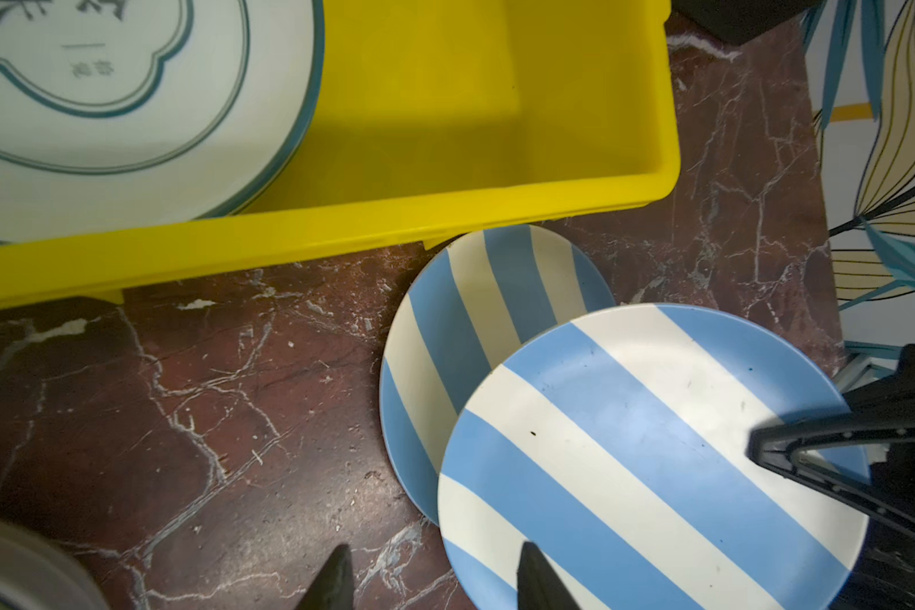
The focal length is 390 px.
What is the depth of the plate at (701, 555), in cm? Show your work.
Real size: about 20.0 cm
Edge pixels: (456, 425), (857, 554)
Size in pixels = sqrt((857 - 456)^2 + (554 - 425)^2) = 421 px
Depth = focal length * real size / size in pixels = 390 * 20.0 / 421 = 18.5 cm
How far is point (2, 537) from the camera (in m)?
0.133
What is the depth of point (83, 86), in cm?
15.1
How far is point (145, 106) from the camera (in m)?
0.159
